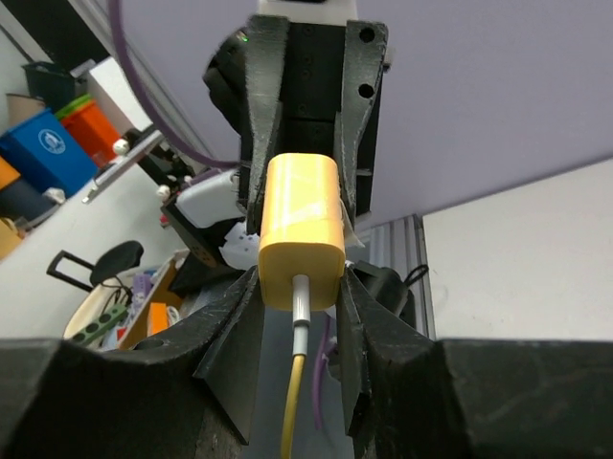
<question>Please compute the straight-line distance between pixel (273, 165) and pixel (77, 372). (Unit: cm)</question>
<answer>approx 10.6 cm</answer>
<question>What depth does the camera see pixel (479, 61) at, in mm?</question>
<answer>It's 548 mm away.</answer>
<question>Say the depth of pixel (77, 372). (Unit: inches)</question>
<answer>I'd estimate 1.4 in.</answer>
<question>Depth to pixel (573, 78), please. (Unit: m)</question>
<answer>It's 0.544 m away.</answer>
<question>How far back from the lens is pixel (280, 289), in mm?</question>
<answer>Its depth is about 126 mm.</answer>
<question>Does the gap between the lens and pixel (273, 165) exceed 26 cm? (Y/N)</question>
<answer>N.</answer>
